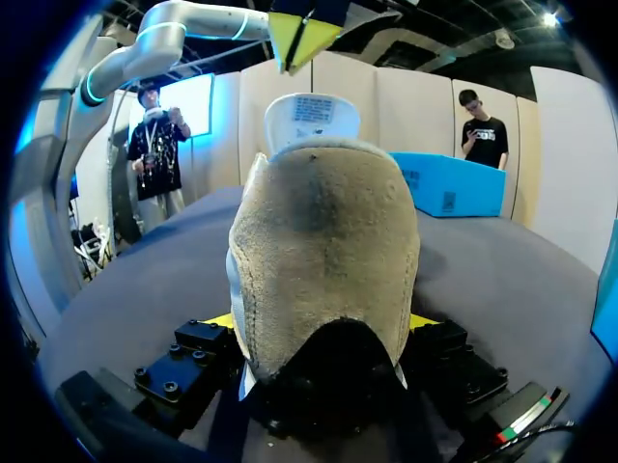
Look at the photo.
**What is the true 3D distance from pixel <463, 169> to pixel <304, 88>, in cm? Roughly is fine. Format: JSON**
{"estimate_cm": 152}

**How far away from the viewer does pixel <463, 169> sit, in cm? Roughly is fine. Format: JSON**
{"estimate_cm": 37}

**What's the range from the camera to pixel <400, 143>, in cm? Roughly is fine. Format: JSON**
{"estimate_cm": 170}

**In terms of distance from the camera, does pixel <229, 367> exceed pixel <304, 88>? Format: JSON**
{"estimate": false}

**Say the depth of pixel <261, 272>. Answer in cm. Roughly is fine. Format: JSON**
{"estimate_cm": 6}

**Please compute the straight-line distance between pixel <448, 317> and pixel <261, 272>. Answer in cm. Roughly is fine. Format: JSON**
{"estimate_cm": 16}

